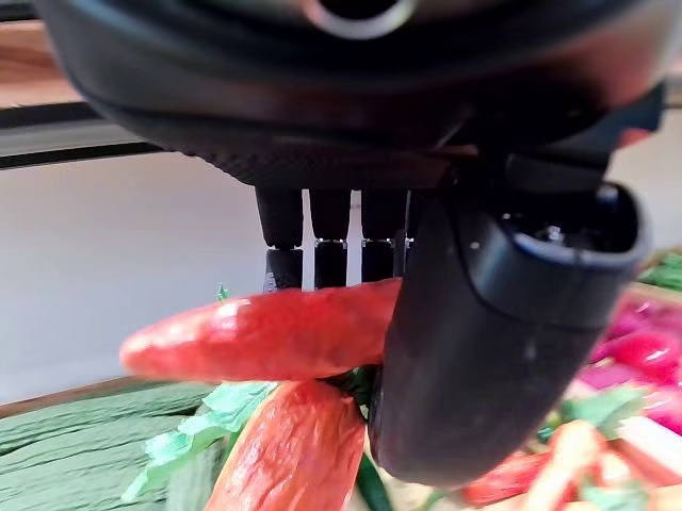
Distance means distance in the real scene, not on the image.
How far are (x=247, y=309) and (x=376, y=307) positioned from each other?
37mm

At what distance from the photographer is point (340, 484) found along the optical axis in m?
0.091

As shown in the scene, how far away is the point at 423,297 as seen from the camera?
0.060 m

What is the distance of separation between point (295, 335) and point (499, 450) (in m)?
0.055

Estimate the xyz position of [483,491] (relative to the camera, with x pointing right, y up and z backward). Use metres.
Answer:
(0.104, -0.186, -0.268)

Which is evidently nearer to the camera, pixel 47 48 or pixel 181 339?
pixel 181 339

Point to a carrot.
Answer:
[268, 331]

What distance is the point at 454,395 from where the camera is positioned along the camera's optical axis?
61 mm

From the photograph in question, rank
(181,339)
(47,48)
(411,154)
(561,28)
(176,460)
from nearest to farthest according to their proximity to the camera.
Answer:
(561,28)
(411,154)
(181,339)
(176,460)
(47,48)

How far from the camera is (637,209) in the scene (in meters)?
0.050

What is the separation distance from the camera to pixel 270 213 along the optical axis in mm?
129

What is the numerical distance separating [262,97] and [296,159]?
19mm

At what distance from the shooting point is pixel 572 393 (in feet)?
1.122

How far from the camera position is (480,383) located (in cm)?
5.8

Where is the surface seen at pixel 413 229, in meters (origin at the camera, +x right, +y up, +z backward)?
(0.023, 0.015, -0.131)

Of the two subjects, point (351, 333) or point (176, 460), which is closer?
point (351, 333)

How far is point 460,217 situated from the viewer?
0.052 m

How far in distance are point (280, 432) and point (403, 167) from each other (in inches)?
2.95
